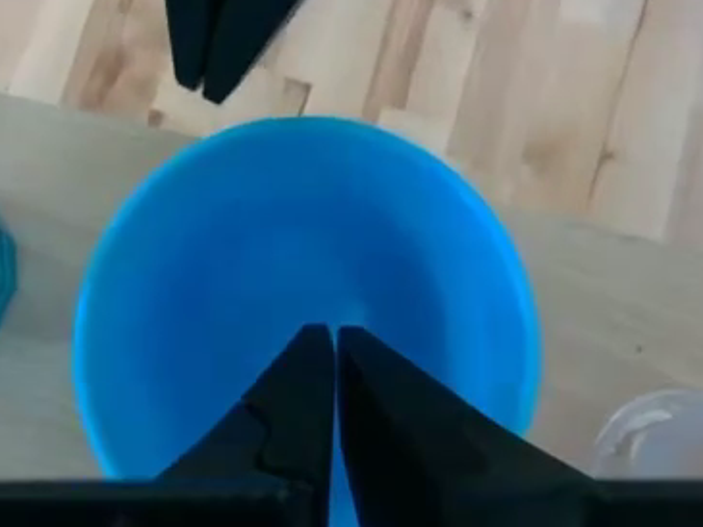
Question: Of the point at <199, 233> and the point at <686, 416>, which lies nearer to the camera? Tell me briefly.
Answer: the point at <199, 233>

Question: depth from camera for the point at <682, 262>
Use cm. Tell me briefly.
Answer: Somewhere near 23.9 cm.

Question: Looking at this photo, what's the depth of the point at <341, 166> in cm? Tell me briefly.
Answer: About 13.0 cm.

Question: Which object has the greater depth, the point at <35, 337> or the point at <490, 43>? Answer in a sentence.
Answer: The point at <490, 43> is more distant.

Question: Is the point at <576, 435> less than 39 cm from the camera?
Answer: yep

